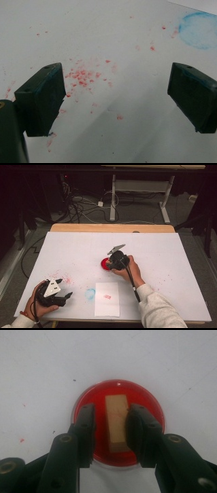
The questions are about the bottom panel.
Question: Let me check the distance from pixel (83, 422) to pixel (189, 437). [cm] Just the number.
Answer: 10.5

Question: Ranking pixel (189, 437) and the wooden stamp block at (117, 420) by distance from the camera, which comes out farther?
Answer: pixel (189, 437)

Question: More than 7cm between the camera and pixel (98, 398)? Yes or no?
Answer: yes

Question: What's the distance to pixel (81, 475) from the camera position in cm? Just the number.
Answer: 11.7

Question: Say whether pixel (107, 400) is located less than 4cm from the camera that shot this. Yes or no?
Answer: no

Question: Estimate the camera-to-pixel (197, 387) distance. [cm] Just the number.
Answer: 15.9

